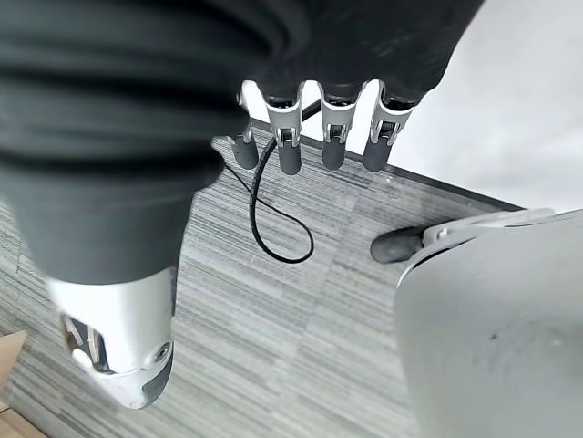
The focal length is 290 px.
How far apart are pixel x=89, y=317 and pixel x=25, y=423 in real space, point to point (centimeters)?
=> Roughly 137.5 centimeters.
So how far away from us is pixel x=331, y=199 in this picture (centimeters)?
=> Close to 61.6 centimeters.
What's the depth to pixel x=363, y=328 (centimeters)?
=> Around 63.1 centimeters.
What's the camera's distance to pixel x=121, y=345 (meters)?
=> The camera is 0.090 meters from pixel x=121, y=345.
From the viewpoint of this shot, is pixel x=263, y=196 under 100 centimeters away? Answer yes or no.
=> Yes
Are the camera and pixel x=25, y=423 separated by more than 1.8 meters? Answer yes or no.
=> No
